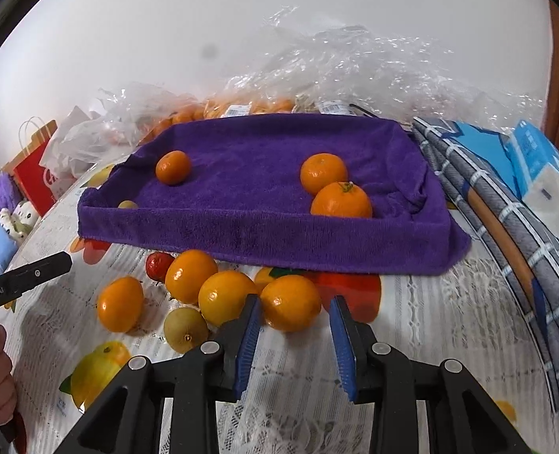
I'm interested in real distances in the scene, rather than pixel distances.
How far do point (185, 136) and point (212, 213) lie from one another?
0.770 ft

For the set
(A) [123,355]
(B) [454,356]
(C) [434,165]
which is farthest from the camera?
(C) [434,165]

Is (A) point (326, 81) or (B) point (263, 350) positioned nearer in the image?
(B) point (263, 350)

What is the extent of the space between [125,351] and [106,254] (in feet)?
0.371

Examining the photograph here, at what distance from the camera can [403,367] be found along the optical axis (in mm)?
60

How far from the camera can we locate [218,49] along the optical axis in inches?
15.23

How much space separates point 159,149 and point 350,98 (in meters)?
0.289

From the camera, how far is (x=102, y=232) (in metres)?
0.202

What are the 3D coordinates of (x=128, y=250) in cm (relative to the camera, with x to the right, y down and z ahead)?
(-14.2, 2.0, 19.7)

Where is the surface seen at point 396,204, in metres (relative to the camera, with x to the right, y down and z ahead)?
(0.097, -0.020, 0.188)

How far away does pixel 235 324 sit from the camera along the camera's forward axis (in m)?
0.090

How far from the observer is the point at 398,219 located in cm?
17.7

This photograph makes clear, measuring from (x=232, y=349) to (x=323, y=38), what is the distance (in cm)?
46.2

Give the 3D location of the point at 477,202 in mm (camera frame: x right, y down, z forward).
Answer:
(166, -24, 155)

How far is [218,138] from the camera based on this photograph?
1.060 ft

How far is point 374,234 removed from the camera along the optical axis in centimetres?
13.8

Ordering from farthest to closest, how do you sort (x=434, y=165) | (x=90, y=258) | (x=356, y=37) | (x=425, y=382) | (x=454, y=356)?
(x=356, y=37)
(x=434, y=165)
(x=90, y=258)
(x=454, y=356)
(x=425, y=382)

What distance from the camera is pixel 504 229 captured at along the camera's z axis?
12.6cm

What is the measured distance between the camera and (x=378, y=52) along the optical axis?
1.019ft

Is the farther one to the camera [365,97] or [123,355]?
[365,97]

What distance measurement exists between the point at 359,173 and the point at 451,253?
0.123 metres

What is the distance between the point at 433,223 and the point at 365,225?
4.6 centimetres

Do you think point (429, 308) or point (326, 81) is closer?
point (429, 308)
